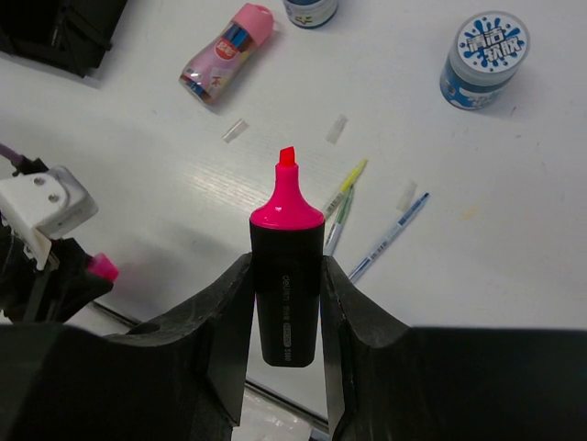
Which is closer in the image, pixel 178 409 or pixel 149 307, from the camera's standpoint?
pixel 178 409

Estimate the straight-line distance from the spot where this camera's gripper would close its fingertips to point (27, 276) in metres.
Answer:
0.247

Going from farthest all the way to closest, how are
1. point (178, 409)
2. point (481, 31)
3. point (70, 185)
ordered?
point (481, 31), point (70, 185), point (178, 409)

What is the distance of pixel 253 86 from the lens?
0.435 m

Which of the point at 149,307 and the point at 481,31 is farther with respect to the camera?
the point at 149,307

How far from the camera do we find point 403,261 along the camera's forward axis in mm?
373

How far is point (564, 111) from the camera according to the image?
1.194 feet

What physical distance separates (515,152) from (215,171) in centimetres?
32.8

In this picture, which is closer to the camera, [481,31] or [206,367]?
[206,367]

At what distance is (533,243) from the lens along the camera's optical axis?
1.153 ft

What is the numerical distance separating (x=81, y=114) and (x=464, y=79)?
18.51 inches

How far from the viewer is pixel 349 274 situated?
37.9 centimetres

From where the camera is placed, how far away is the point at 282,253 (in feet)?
0.425

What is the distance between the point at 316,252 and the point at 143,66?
0.451 m

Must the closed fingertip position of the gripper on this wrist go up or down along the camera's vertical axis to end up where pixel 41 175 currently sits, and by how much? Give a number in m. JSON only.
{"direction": "up", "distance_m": 0.050}

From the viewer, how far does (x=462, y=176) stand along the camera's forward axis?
1.226 feet

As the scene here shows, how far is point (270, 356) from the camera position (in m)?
0.157

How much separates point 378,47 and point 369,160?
0.135m

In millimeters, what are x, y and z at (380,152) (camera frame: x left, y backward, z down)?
(-86, -394, -71)

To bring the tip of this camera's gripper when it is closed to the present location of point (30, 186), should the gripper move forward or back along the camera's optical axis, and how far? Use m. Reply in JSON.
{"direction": "forward", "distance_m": 0.101}

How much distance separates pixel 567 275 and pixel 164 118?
1.566 ft

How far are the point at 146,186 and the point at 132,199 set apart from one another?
2.4cm

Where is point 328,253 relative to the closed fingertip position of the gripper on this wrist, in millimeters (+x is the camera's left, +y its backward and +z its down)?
(-35, -237, 19)

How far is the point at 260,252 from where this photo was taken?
0.432 ft

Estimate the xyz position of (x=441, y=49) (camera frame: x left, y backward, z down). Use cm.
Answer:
(-15.6, -39.8, -18.8)

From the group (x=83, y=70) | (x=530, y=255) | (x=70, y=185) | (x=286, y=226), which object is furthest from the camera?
(x=83, y=70)

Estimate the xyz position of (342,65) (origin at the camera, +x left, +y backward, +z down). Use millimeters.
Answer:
(-48, -417, -177)
